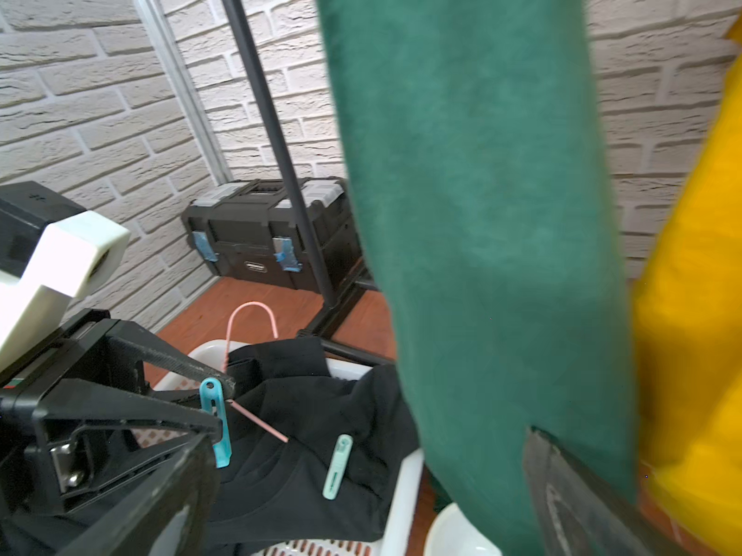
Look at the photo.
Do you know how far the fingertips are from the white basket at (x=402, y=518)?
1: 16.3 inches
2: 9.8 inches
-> 2
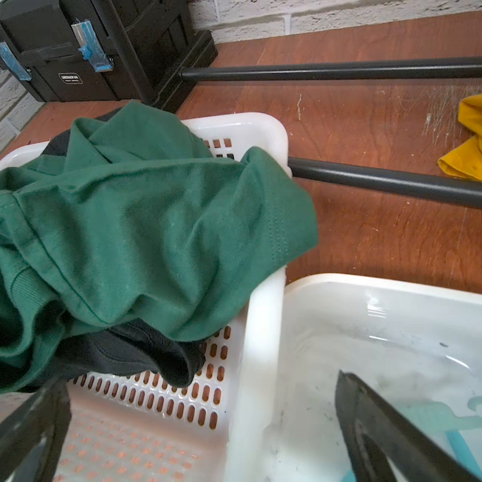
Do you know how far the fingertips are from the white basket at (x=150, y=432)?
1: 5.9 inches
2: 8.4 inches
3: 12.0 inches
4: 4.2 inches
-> 1
